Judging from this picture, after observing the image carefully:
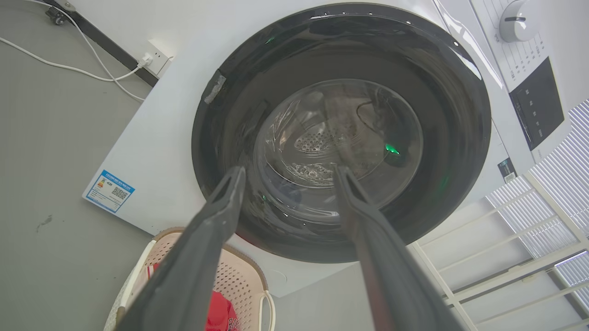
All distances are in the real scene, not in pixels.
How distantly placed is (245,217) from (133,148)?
25.0 cm

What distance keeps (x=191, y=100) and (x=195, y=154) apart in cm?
8.9

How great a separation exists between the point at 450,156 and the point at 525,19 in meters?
0.233

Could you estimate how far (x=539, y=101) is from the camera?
0.421 metres

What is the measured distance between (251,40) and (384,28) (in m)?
0.175

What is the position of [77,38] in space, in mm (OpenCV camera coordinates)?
(-828, -467, 825)

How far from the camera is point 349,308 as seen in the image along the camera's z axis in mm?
995

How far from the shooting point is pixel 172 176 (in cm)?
45.1

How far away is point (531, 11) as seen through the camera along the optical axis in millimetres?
314

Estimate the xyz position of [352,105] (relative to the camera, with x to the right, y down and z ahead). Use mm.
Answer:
(107, -95, 401)

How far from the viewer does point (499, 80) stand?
0.380 metres

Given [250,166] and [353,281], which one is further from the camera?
[353,281]

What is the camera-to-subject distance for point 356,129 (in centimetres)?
43.8

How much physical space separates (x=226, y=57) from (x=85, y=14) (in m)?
0.953

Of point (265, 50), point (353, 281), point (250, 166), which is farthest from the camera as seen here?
point (353, 281)

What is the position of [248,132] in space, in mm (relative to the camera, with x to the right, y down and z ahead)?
(-75, -45, 383)

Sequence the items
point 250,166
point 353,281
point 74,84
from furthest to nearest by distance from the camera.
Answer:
point 353,281, point 74,84, point 250,166

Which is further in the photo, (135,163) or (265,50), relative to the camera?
(135,163)

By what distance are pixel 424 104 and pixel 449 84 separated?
0.044 meters

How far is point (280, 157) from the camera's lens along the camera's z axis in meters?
0.465

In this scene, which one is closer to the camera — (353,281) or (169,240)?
(169,240)

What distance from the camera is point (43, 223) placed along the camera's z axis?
0.434 meters

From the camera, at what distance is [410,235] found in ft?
1.552
